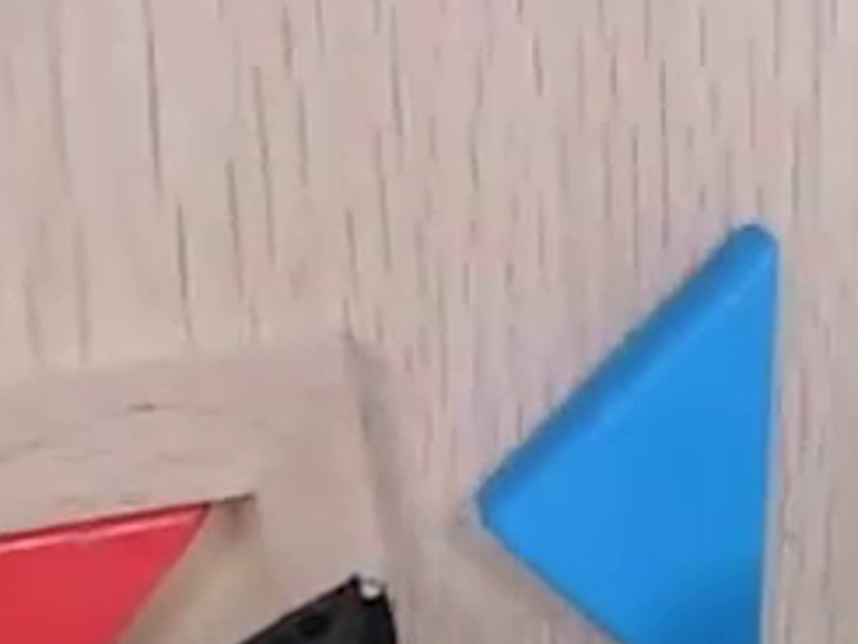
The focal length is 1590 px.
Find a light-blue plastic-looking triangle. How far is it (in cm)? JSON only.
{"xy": [632, 498], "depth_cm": 14.4}
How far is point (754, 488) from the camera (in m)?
0.146
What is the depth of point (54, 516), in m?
0.140
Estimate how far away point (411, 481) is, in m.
0.148
